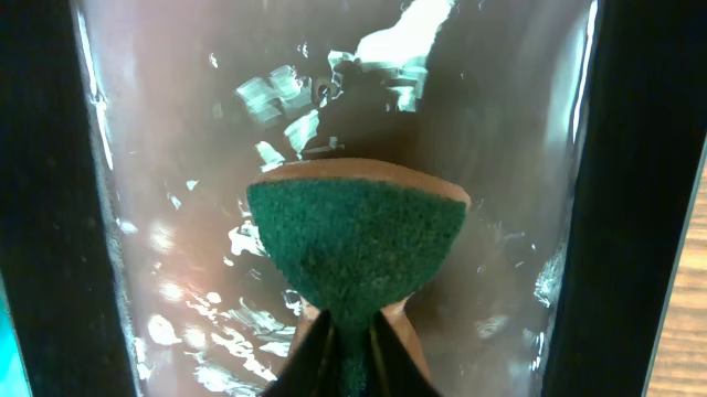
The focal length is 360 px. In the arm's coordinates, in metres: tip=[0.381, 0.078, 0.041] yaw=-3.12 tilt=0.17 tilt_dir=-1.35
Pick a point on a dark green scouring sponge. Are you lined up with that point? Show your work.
Dark green scouring sponge: at (359, 218)
Where the gripper would land: (349, 328)
Gap right in the image ≈ 0.003 m
Gap up in the image ≈ 0.033 m
Image right, in the arm's axes = (cos(yaw), sin(yaw)) = (cos(-3.12), sin(-3.12)) = (-1.000, -0.022)
Image up, in the arm's axes = (-sin(yaw), cos(yaw)) = (0.022, -1.000)
Move = gap right × image right + gap up × image up = 0.003 × (-1.000, -0.022) + 0.033 × (0.022, -1.000) = (-0.002, -0.033) m
Target = tip + move = (0.381, 0.078) + (-0.002, -0.033) = (0.379, 0.045) m
Distance to move = √((-0.002)² + (-0.033)²) = 0.033 m
Lined up (within 0.02 m)? 0.033 ≥ 0.02, so no
